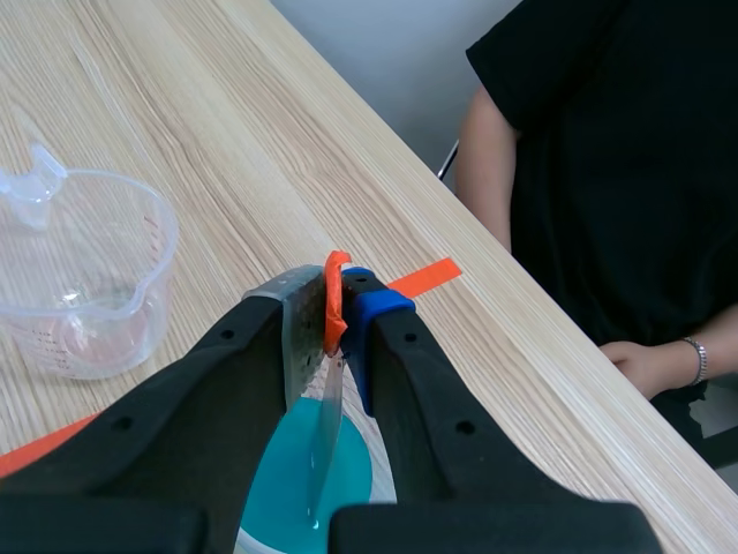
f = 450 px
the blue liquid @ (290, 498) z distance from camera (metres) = 0.229
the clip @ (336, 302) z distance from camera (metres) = 0.115
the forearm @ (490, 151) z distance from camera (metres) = 0.606
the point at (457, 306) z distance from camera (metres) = 0.375
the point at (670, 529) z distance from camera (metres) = 0.310
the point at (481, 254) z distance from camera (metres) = 0.423
